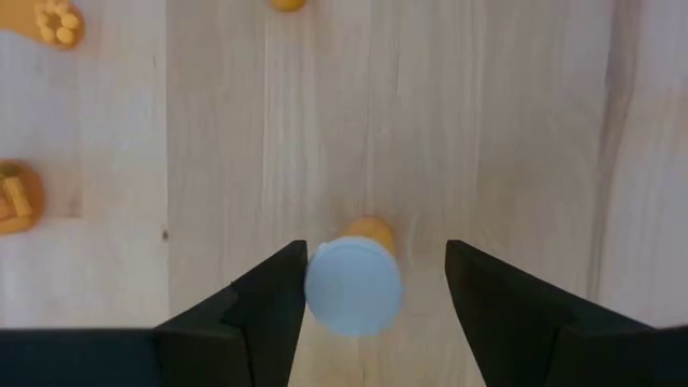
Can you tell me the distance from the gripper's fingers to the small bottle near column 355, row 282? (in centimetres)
1.9 cm from the fingertips.
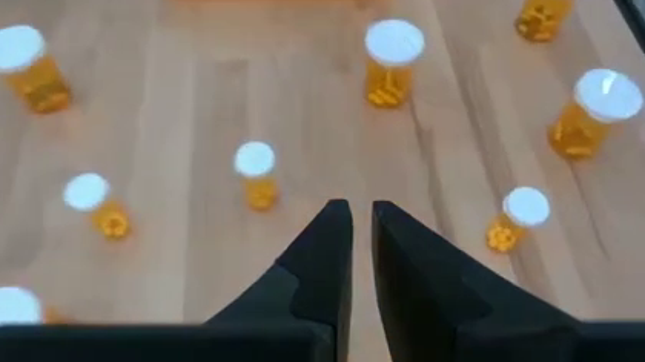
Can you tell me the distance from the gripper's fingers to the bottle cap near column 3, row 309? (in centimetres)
26.0 cm from the fingertips.
